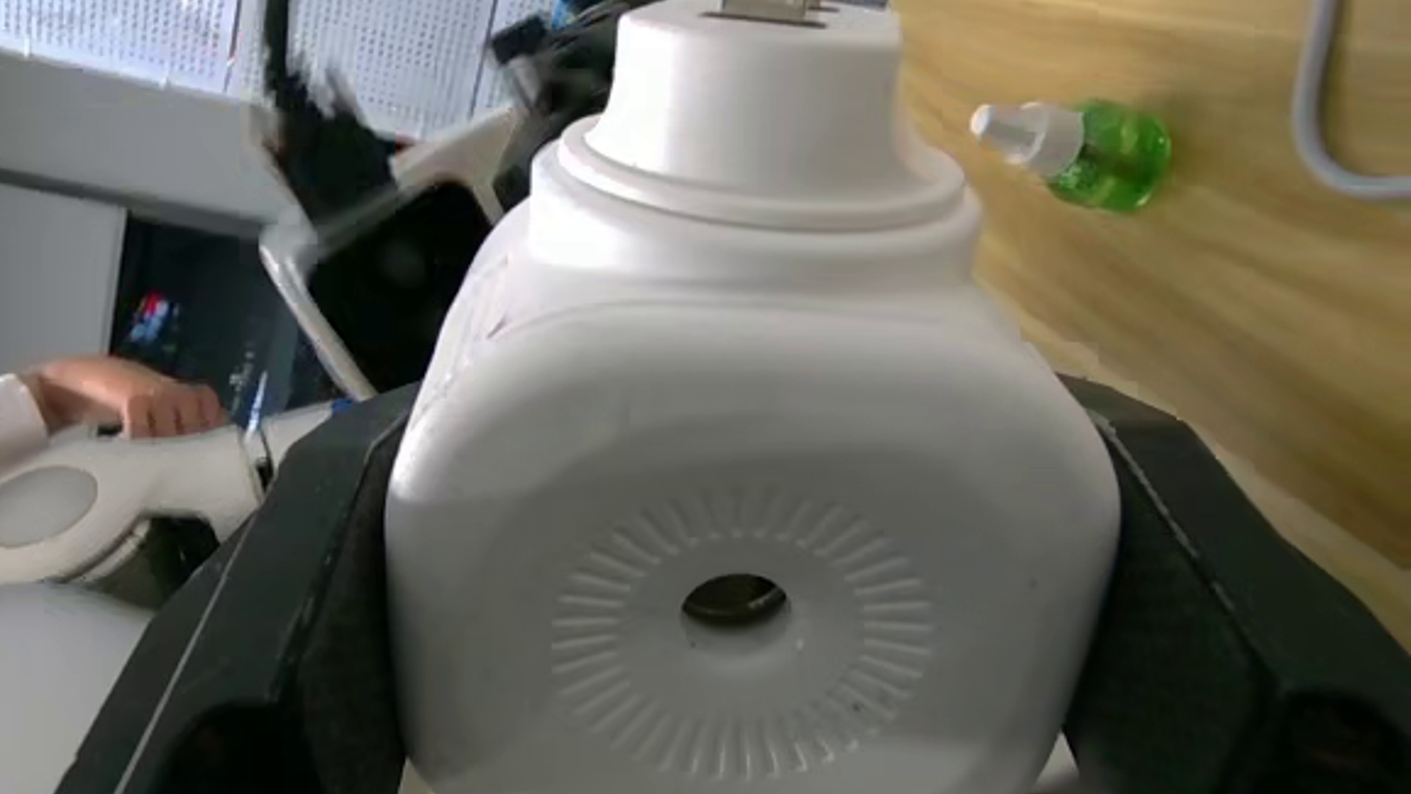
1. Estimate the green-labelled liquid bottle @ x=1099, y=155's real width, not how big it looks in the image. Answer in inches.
The width of the green-labelled liquid bottle @ x=1099, y=155 is 1.5 inches.
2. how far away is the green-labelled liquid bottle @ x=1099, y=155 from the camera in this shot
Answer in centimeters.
The distance from the camera to the green-labelled liquid bottle @ x=1099, y=155 is 38.6 centimeters.
